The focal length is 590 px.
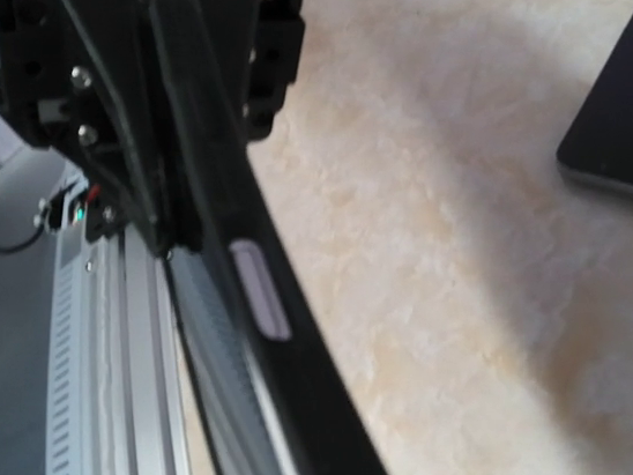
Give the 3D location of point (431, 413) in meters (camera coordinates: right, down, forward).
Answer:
(0.053, 0.080, 0.260)

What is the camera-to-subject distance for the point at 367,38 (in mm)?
444

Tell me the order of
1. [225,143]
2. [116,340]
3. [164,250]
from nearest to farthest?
[225,143] → [164,250] → [116,340]

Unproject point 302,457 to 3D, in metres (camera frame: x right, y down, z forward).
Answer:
(-0.002, 0.027, 0.070)

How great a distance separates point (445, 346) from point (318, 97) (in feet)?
0.765

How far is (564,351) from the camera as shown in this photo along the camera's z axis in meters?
0.242

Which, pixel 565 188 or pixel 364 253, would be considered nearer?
pixel 565 188

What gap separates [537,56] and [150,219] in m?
0.295

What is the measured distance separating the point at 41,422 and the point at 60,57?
0.328 m

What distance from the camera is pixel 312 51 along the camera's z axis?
1.565ft

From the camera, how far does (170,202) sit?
0.129 metres

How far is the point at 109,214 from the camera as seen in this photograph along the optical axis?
0.488 m

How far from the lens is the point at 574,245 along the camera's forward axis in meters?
0.266

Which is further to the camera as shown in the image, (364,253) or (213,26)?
(364,253)

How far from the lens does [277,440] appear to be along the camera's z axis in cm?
7.3

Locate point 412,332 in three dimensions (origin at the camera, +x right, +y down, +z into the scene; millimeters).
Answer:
(48, 47, 288)

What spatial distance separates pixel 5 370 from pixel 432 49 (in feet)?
1.425

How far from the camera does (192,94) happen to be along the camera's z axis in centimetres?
11.1

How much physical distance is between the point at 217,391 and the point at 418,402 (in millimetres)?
191

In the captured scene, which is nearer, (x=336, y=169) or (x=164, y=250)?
(x=164, y=250)

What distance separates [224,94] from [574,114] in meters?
0.250

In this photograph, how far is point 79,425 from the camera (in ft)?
1.243

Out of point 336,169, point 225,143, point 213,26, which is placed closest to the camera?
point 225,143
